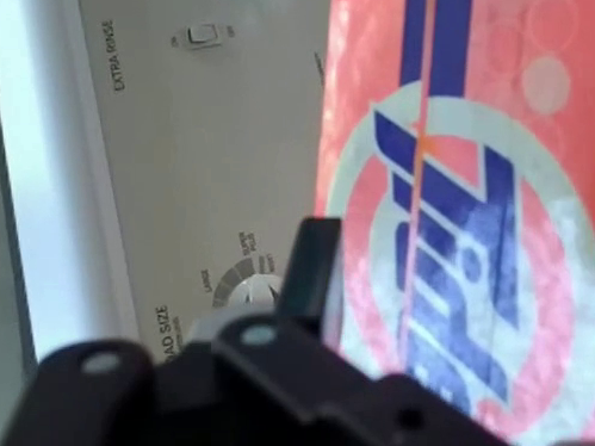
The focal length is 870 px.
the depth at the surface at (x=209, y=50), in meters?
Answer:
0.519 m
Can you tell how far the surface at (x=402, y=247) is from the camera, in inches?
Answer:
8.0 in
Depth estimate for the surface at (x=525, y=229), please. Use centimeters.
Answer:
17.1 cm
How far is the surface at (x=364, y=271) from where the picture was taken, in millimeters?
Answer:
215 mm
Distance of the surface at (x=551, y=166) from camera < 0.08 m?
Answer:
no
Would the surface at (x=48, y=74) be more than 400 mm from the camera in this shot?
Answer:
yes
